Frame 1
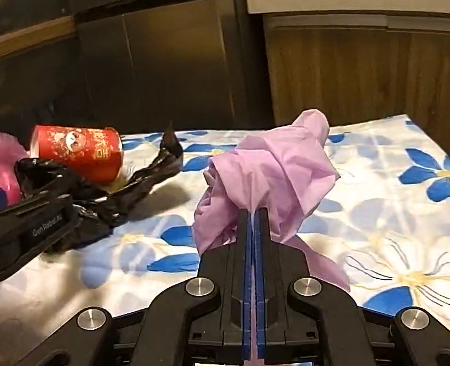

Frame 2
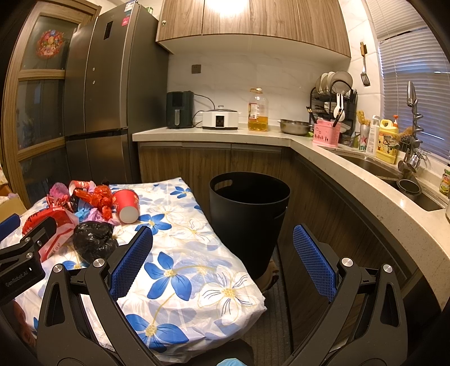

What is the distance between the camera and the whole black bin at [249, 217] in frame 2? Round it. The camera is 37 centimeters from the whole black bin at [249, 217] in frame 2.
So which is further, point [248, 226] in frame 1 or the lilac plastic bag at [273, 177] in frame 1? Looks like the lilac plastic bag at [273, 177] in frame 1.
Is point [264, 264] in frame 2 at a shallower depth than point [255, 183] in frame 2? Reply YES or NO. YES
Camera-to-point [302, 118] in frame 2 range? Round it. Depth: 136 centimeters.
